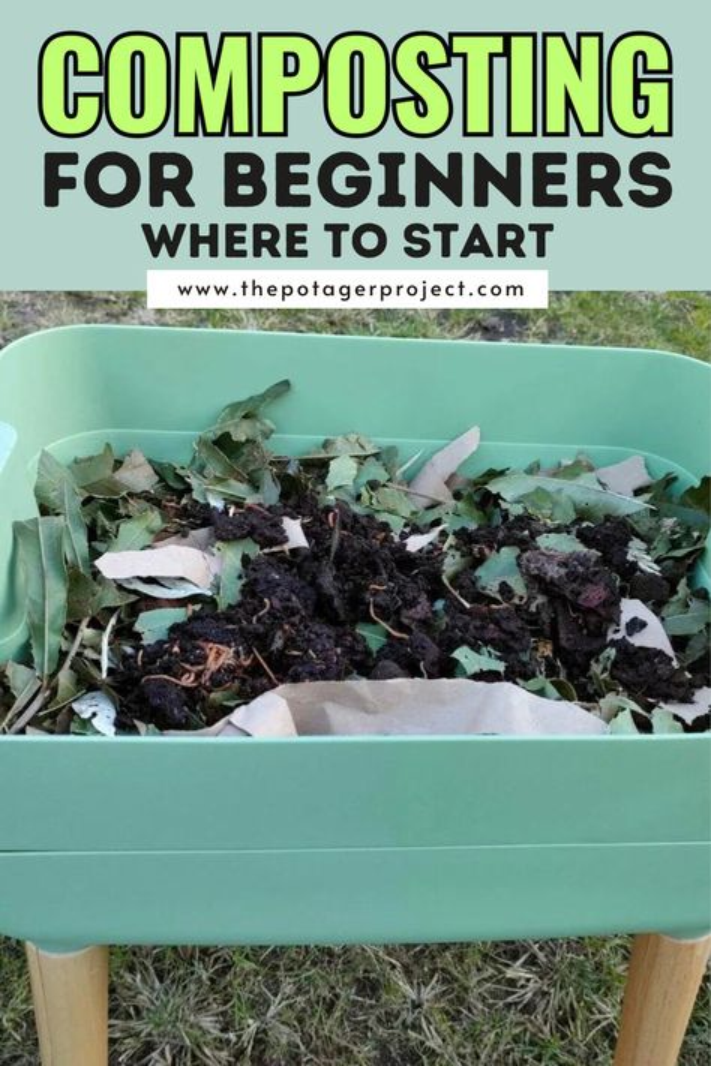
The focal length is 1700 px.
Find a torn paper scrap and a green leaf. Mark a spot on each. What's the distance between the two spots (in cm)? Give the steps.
Torn paper scrap: at (405, 711), depth ≈ 101.0 cm
Green leaf: at (569, 491), depth ≈ 125.5 cm
Gap across the image ≈ 18.8 cm
Depth gap = 125.5 - 101.0 = 24.5 cm
Distance = √(gap across the image² + depth gap²) = √(18.8² + 24.5²) = 30.9 cm
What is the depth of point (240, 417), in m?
1.266
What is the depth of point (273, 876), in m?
0.946
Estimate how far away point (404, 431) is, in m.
1.306
